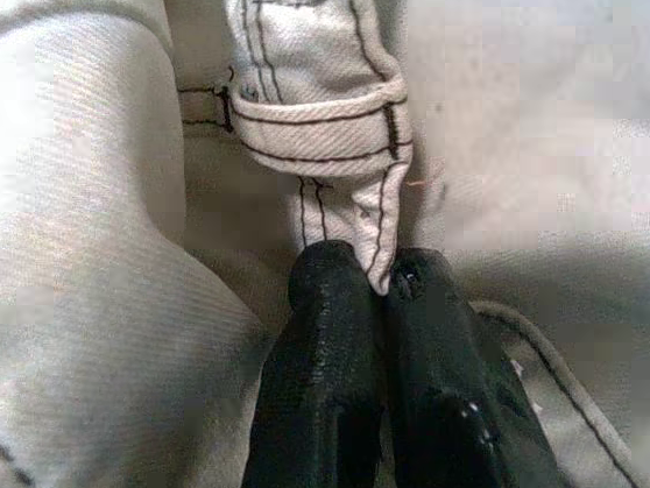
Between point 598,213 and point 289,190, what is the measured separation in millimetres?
57

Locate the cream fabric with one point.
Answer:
[323, 104]

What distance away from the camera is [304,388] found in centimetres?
6.0

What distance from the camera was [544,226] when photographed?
0.087 m

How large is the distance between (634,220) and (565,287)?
0.017 meters

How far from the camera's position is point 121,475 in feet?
0.199

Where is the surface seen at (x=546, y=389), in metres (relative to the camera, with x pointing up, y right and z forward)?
(-0.025, 0.037, 0.080)

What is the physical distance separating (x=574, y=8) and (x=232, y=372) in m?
0.083

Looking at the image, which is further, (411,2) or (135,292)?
(411,2)

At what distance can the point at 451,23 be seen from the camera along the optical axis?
3.45 inches

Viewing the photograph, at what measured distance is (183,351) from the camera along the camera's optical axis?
6.6cm

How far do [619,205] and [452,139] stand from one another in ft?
0.108

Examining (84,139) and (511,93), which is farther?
(511,93)

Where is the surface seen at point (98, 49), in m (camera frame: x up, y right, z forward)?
(0.026, -0.031, 0.063)

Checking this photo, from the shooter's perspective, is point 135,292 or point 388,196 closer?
point 135,292

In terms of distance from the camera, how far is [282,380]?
0.204ft

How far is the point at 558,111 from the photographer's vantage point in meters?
0.090

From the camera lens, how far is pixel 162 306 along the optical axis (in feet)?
0.207
